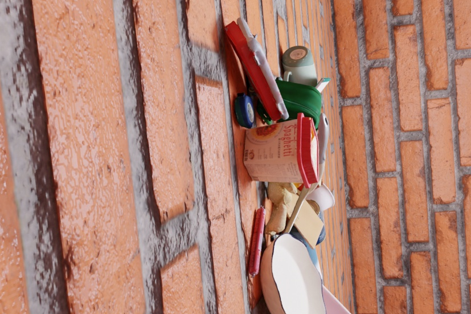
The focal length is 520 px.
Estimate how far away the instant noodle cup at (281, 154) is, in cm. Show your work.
Edge pixels: (244, 150), (318, 150)
True span parallel to the image plane ≈ 13.7 cm
Apparent span = 318 - 244 = 74 px
Depth = focal length × true span / apparent span = 520 × 13.7 / 74 = 96.3 cm
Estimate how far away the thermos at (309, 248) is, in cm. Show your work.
Edge pixels: (291, 229), (322, 275)
True span parallel to the image plane ≈ 13.9 cm
Apparent span = √((322 - 291)² + (275 - 229)²) = 55 px
Depth = focal length × true span / apparent span = 520 × 13.9 / 55 = 131.4 cm
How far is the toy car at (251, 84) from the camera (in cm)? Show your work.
Edge pixels: (249, 49), (253, 98)
True span parallel to the image plane ≈ 9.3 cm
Apparent span = √((253 - 249)² + (98 - 49)²) = 49 px
Depth = focal length × true span / apparent span = 520 × 9.3 / 49 = 98.7 cm
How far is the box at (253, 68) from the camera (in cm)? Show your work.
Edge pixels: (233, 21), (284, 120)
True span parallel to the image plane ≈ 19.3 cm
Apparent span = √((284 - 233)² + (120 - 21)²) = 111 px
Depth = focal length × true span / apparent span = 520 × 19.3 / 111 = 90.4 cm
